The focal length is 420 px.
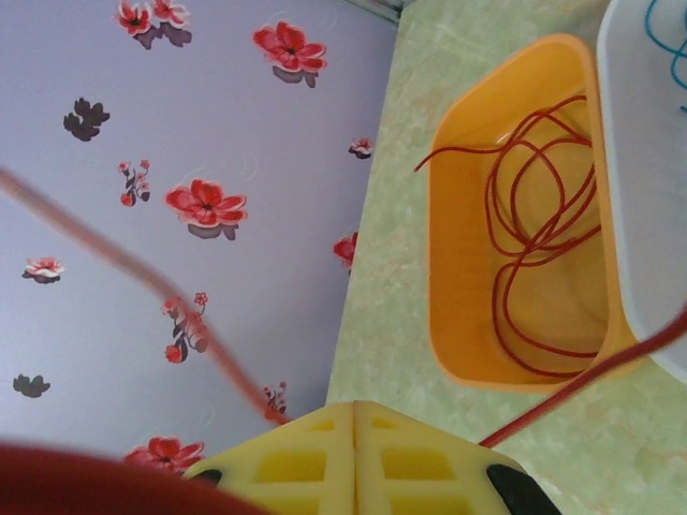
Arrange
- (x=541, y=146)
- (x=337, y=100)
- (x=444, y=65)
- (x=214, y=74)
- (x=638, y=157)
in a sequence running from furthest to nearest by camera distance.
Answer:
(x=337, y=100), (x=214, y=74), (x=444, y=65), (x=541, y=146), (x=638, y=157)

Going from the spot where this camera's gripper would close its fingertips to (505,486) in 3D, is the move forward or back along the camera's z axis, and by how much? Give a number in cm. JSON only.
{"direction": "back", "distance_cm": 3.5}

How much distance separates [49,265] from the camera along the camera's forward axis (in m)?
0.557

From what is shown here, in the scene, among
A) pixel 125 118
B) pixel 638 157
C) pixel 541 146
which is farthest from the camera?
pixel 125 118

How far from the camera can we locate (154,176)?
594mm

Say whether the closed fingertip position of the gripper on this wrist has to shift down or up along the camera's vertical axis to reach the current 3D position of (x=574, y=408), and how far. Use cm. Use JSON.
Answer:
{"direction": "down", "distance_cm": 7.0}

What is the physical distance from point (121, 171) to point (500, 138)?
49.3 centimetres

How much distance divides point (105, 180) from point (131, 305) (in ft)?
0.587

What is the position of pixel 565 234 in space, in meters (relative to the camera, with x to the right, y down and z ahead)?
(0.169, -0.018, 0.320)

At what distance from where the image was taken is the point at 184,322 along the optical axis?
0.635 m

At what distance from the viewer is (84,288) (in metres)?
0.577

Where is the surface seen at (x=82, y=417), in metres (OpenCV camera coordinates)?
(-0.381, 0.230, 0.595)

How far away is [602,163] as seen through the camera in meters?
0.236

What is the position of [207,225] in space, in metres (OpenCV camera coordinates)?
(-0.210, -0.049, 0.631)

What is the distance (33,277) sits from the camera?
1.809ft

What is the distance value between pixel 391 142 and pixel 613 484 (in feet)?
1.546

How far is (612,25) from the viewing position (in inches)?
9.71

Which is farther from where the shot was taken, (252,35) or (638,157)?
(252,35)

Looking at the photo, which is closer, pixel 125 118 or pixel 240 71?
pixel 125 118

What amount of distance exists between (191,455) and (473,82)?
2.210 feet

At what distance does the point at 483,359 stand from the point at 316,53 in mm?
544

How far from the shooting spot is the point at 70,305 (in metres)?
0.572

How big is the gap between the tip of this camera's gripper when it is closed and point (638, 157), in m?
0.238

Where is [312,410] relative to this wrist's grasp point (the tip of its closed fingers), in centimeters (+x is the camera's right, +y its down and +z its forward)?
(-6.1, 23.4, 65.0)

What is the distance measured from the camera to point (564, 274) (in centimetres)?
31.6

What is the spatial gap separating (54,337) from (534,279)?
23.92 inches

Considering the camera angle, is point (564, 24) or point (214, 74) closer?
point (564, 24)
